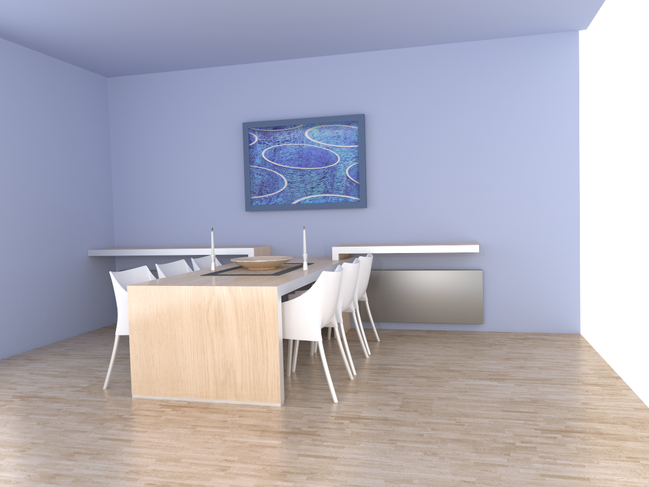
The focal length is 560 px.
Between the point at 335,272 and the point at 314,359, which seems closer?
the point at 335,272

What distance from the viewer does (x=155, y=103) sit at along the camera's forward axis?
6018 mm

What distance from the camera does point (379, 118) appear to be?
5436 millimetres

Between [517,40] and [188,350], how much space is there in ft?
12.9

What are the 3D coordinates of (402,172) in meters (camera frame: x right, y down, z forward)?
(0.75, -0.69, 5.40)

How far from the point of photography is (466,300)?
5.24 meters

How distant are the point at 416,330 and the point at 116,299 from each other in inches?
113

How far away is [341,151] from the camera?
5476 millimetres

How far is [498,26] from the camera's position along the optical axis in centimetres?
479

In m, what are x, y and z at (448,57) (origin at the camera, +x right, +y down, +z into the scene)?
(1.16, -1.74, 5.25)

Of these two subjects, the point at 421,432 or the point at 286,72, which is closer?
the point at 421,432

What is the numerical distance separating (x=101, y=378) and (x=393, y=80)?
3650mm

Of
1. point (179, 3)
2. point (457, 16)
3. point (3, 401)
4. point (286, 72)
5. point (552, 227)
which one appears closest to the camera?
point (3, 401)

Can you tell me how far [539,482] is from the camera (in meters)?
2.33

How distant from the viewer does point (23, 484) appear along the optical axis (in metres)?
2.43

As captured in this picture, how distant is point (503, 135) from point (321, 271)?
2.24 meters

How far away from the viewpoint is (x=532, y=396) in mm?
3400

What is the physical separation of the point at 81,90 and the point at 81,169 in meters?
0.80

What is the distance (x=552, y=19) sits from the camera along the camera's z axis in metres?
4.65

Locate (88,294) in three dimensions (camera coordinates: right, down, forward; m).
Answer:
(-2.43, 0.53, 5.79)

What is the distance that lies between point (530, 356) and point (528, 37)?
2.83 metres

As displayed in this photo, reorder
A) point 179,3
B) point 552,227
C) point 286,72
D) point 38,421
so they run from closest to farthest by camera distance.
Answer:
point 38,421 < point 179,3 < point 552,227 < point 286,72

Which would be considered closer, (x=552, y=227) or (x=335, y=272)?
(x=335, y=272)
